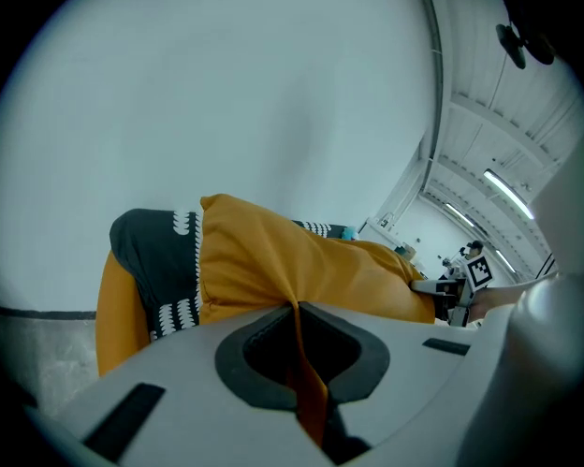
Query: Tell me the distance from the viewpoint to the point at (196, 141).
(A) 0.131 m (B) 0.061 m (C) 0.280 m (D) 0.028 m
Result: (C)
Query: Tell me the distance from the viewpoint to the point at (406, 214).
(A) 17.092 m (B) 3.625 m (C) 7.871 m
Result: (B)
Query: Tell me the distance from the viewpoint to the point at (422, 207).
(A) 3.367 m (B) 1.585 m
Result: (A)
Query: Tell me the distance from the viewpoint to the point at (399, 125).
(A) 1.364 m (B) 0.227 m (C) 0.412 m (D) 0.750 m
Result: (D)
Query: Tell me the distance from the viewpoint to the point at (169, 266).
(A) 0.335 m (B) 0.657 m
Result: (A)
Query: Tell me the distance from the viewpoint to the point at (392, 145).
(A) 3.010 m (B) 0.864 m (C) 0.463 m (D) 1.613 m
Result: (B)
